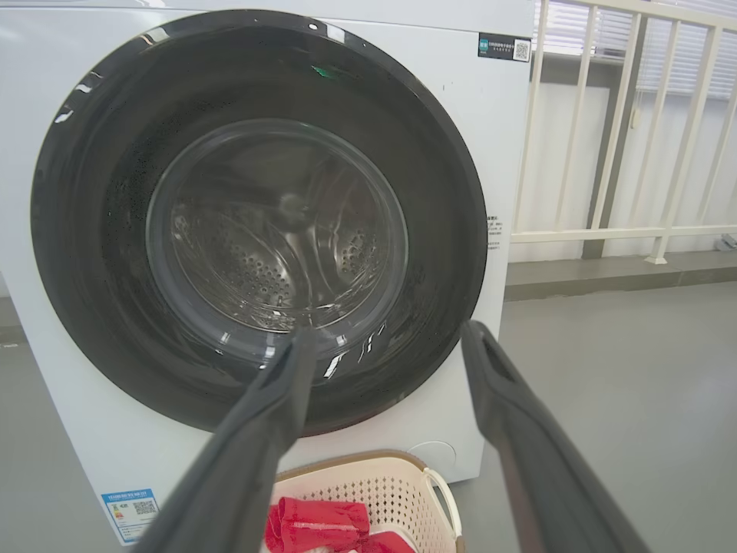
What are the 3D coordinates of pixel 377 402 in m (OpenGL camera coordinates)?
(0.014, -0.174, -0.510)

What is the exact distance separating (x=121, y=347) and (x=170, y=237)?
0.136m

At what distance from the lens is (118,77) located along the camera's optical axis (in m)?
0.351

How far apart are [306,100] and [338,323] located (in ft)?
0.940

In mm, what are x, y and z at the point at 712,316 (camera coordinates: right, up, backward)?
(1298, -146, -1269)

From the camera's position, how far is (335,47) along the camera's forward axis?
0.363 meters

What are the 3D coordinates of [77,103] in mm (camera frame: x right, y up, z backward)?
(-258, 154, -353)

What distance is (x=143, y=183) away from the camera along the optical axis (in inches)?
16.25

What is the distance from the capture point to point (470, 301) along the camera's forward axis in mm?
476

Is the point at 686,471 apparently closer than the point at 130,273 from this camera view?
No

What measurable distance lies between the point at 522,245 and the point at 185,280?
154.2 centimetres

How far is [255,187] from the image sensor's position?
460mm

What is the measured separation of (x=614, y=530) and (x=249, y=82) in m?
0.427

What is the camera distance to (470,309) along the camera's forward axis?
0.478 meters

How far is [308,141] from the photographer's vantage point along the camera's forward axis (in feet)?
1.415

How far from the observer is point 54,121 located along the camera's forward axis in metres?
0.357

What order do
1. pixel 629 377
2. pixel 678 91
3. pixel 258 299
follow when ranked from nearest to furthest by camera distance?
pixel 258 299
pixel 629 377
pixel 678 91

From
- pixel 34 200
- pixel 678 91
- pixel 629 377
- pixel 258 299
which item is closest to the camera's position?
pixel 34 200

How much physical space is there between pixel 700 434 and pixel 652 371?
0.255m

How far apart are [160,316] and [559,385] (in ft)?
3.049

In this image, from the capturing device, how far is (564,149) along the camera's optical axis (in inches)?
60.86

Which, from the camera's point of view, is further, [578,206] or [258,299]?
[578,206]
